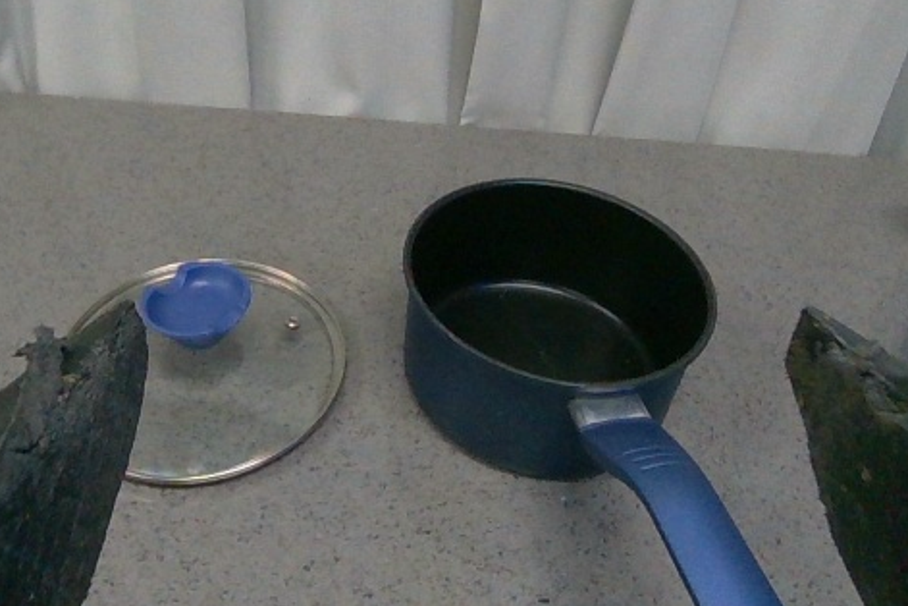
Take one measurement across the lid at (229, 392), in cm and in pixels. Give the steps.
Physical span ~ 12.5 cm
Edge pixels: (186, 262), (255, 467)
Apparent span = sqrt((255 - 186)**2 + (467 - 262)**2) = 216 px
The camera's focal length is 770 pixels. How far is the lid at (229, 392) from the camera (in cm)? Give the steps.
Depth = focal length * physical span / apparent span = 770 * 12.5 / 216 = 44.6 cm
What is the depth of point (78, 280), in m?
0.519
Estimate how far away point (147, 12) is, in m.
0.676
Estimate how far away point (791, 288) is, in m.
0.558
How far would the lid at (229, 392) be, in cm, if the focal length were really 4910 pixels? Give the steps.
Depth = focal length * physical span / apparent span = 4910 * 12.5 / 216 = 284.1 cm
